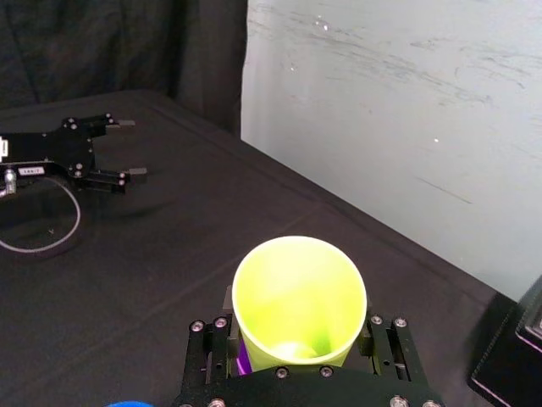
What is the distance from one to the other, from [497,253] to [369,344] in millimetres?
621

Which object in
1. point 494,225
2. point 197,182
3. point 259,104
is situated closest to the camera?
point 197,182

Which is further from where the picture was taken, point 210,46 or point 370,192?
point 210,46

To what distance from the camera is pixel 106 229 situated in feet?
1.394

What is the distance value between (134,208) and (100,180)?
11.1 cm

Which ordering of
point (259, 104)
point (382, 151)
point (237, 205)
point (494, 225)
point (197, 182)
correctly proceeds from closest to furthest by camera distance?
point (237, 205), point (197, 182), point (494, 225), point (382, 151), point (259, 104)

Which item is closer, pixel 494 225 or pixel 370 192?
pixel 494 225

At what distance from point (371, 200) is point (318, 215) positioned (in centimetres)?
36.8

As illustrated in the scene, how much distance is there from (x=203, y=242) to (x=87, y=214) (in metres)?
0.163

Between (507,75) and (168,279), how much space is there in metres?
0.596

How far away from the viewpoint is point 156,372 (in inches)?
11.44

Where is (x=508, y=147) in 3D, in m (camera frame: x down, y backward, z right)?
(-0.105, -0.564, 0.399)

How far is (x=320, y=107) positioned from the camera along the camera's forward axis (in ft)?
2.731

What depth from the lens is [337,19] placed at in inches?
28.11

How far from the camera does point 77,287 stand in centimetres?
35.1

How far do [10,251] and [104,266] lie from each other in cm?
11.1

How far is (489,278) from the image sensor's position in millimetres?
668

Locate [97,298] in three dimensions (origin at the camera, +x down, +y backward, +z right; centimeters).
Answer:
(9.3, -34.4, -18.3)

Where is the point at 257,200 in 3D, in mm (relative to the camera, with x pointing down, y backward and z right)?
(-13, -508, -25)

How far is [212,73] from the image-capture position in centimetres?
91.7

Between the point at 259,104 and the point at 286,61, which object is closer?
the point at 286,61

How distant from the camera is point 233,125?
1053mm

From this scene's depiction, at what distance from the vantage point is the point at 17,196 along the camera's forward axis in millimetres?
454
